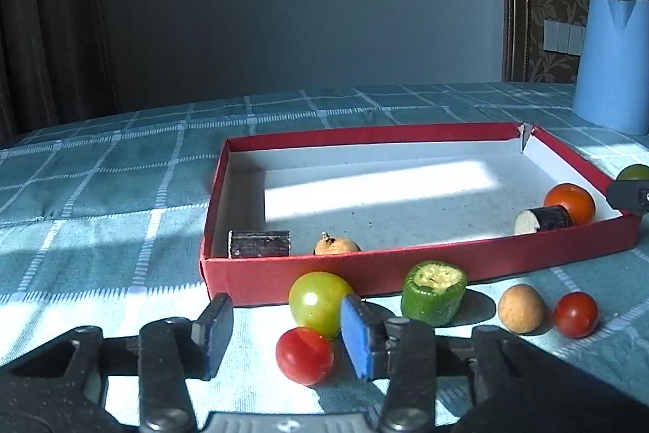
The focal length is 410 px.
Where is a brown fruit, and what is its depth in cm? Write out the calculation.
Position in the image: (331, 244)
Endpoints: (316, 243), (353, 242)
Span in pixels = √((353 - 316)² + (243 - 242)²) = 37 px
True span ≈ 2.1 cm
Depth = focal length × true span / span in pixels = 410 × 2.1 / 37 = 23.3 cm
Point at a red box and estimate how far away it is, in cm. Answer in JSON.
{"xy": [374, 195], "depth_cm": 32.5}
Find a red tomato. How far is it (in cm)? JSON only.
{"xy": [303, 353], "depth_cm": 16.1}
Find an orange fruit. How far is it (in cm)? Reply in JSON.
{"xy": [571, 197], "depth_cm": 24.5}
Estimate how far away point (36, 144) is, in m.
0.49
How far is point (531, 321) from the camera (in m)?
0.18
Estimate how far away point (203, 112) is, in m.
0.59
